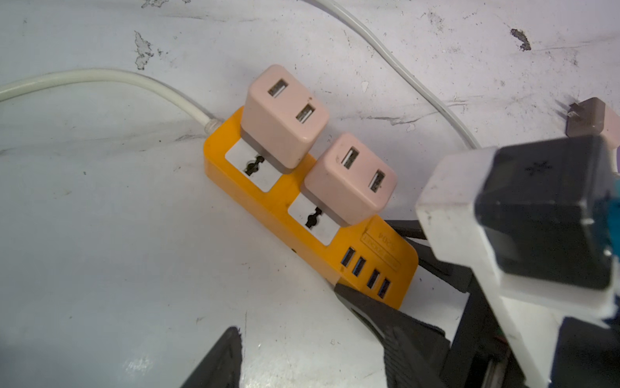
- Looking at this photo, what's the depth of pixel x=203, y=87?
[A] 20.4 centimetres
[B] 29.0 centimetres
[C] 41.4 centimetres
[D] 14.3 centimetres
- A
- In terms of distance from the camera, does pixel x=443, y=105 exceed pixel x=613, y=194?
[A] No
[B] Yes
- B
- What's the as-the-crow-flies distance from pixel x=203, y=87 to pixel x=167, y=322?
[A] 15.5 centimetres
[B] 30.2 centimetres
- A
- is pixel x=405, y=94 nearer to camera compared to pixel x=305, y=200
[A] Yes
[B] No
- B
